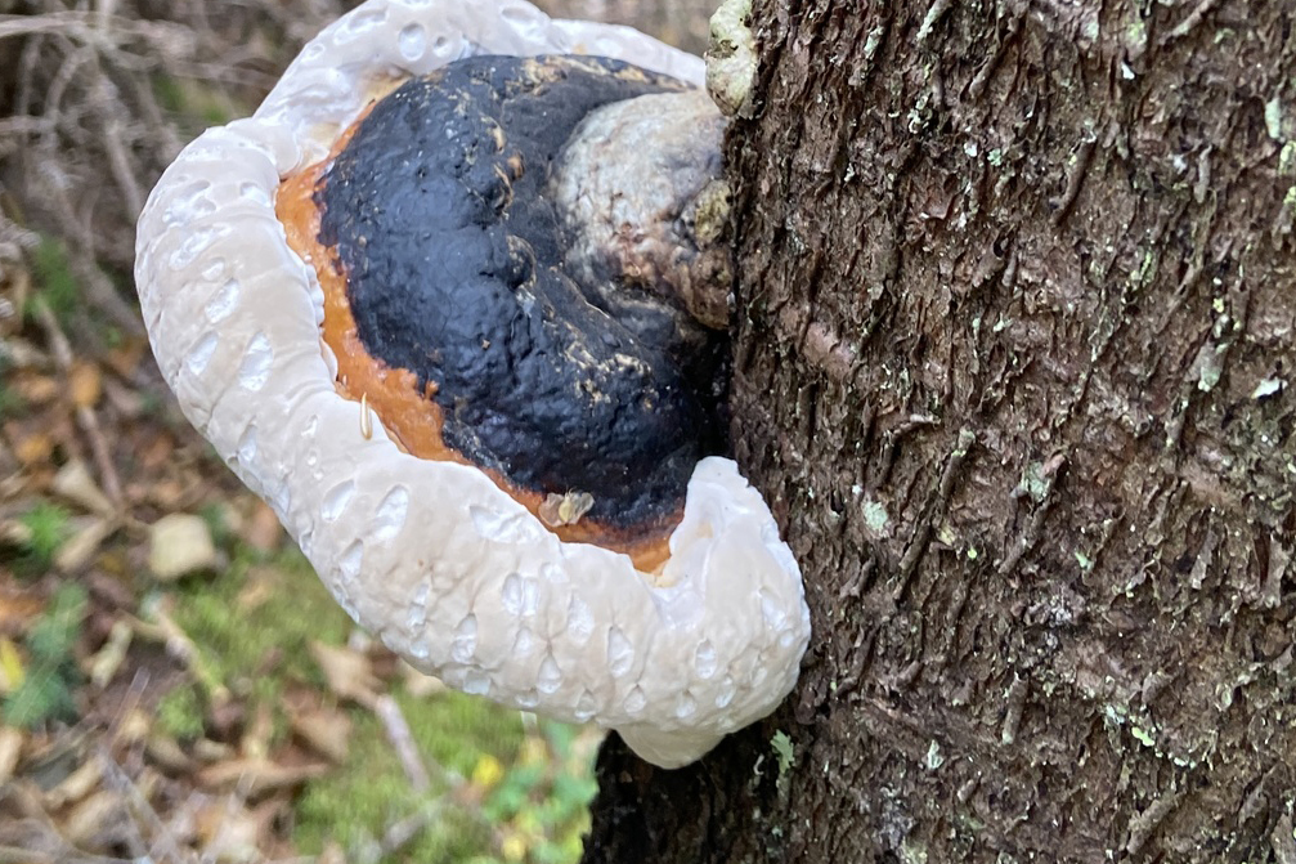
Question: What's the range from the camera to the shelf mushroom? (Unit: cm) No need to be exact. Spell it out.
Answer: twenty-three centimetres

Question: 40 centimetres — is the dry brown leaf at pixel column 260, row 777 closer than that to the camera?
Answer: no

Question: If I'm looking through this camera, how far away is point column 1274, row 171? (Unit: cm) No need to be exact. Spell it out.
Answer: seventeen centimetres

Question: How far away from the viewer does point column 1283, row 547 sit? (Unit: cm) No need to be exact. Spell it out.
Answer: nineteen centimetres

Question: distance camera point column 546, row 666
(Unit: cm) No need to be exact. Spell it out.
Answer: twenty-two centimetres

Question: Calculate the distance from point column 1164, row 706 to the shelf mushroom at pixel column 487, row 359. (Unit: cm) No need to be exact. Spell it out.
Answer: twelve centimetres

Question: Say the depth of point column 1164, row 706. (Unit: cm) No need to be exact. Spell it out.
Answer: twenty-one centimetres

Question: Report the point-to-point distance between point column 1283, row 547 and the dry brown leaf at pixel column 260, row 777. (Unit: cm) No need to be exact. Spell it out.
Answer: forty-seven centimetres

